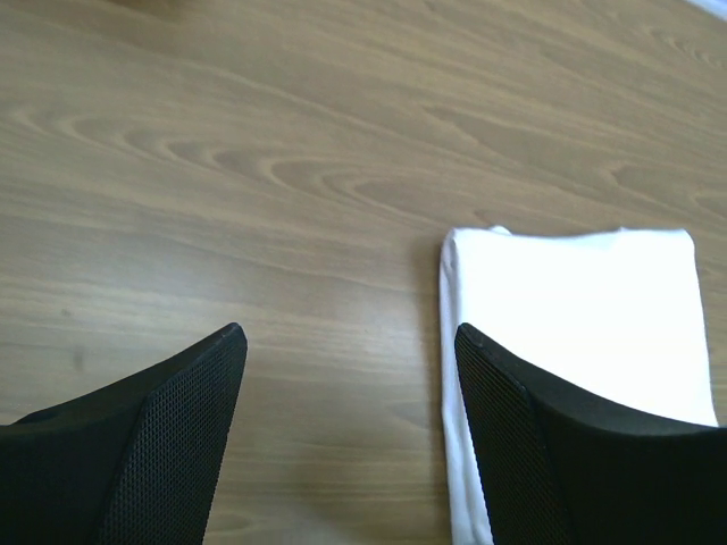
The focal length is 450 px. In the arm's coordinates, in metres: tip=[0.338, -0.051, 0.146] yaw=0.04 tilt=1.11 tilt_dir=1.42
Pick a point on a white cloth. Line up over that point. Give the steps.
White cloth: pixel (599, 309)
Spot straight below the gripper: (277, 349)
Gap right in the picture ~ 0.224 m
Gap up in the picture ~ 0.031 m
Picture right, in the arm's axes = (cos(yaw), sin(yaw)) = (cos(0.04), sin(0.04)) = (0.999, 0.040)
Picture up, in the arm's axes = (-sin(yaw), cos(yaw)) = (-0.040, 0.999)
Move = gap right * picture right + gap up * picture up = 0.224 * (0.999, 0.040) + 0.031 * (-0.040, 0.999) = (0.223, 0.040) m
Target = tip + move = (0.338, -0.051) + (0.223, 0.040) = (0.561, -0.011) m
Distance to move = sqrt(0.223**2 + 0.040**2) = 0.227 m
Lined up to begin with (within 0.02 m)? 0.227 >= 0.02, so no
